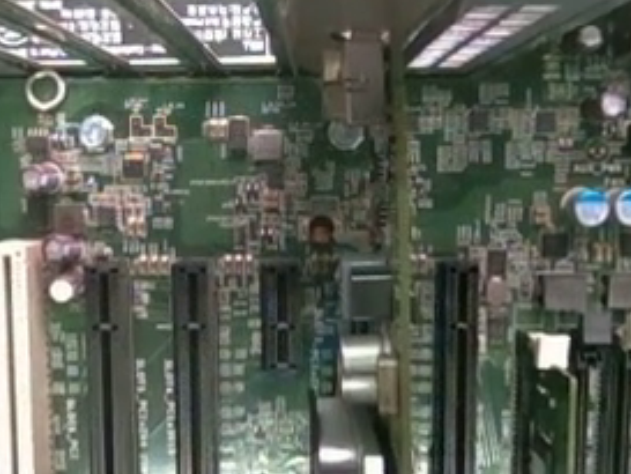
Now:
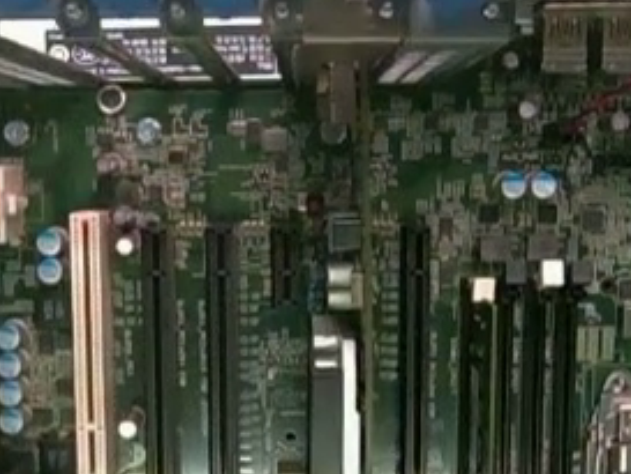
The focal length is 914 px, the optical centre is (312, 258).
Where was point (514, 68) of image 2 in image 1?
[594, 47]
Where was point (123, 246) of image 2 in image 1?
[60, 289]
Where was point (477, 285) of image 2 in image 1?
[544, 345]
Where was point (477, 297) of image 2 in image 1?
[544, 361]
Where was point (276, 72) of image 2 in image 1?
[268, 54]
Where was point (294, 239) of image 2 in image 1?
[293, 278]
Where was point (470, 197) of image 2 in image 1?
[530, 223]
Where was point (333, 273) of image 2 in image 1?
[349, 344]
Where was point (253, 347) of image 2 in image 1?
[237, 423]
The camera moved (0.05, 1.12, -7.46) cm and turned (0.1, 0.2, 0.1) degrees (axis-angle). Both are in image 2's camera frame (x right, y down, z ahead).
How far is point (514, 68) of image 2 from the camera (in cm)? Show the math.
Same point in image 1: (594, 47)
Lens distortion: small
With the camera's turn undone = (594, 47) rotated by (-0.1, -0.2, -0.1) degrees = (590, 48)
Parallax in x = 590 − 514 = 76 px
Pixels from centre = 590 − 312 = 278 px
Depth = (focal length × move right − pixels from centre × move ahead) ÷ parallax = (914 × 0.05 − 278 × (-7.46)) ÷ 76 = (45.7 − (-2073.88)) ÷ 76 = 2119.58 ÷ 76 = 27.9 cm
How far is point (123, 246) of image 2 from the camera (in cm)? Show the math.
Same point in image 1: (60, 289)
Lens distortion: small
With the camera's turn undone = (60, 289) rotated by (-0.1, -0.2, -0.1) degrees = (57, 291)
Parallax in x = 57 − 123 = -66 px
Pixels from centre = 57 − 312 = -255 px
Depth = (focal length × move right − pixels from centre × move ahead) ÷ parallax = (914 × 0.05 − (-255) × (-7.46)) ÷ (-66) = (45.7 − 1902.3) ÷ (-66) = -1856.6 ÷ (-66) = 28.1 cm
